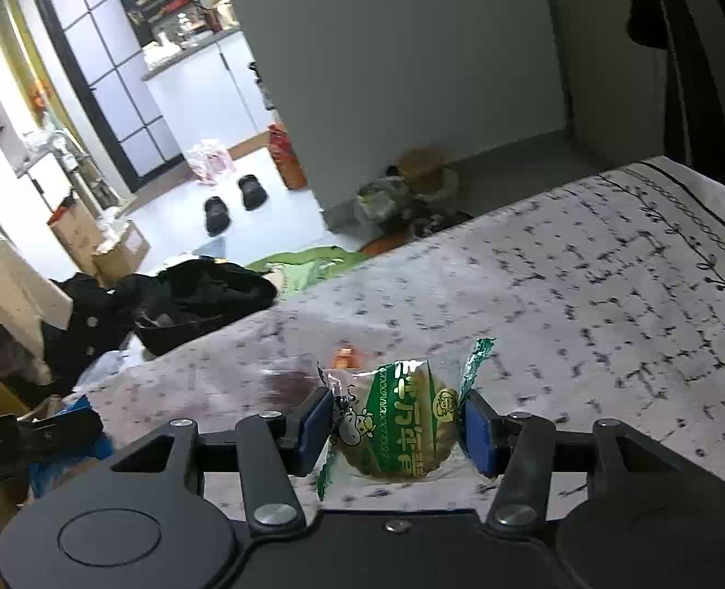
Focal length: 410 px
the spot at (x=440, y=10) depth from viewpoint ... 0.94m
the spot at (x=365, y=72) depth from viewpoint ... 1.05m
the spot at (x=153, y=162) depth from viewpoint ... 2.66m
the spot at (x=613, y=315) depth from viewpoint ... 0.23m
the spot at (x=122, y=49) depth from viewpoint ... 2.08m
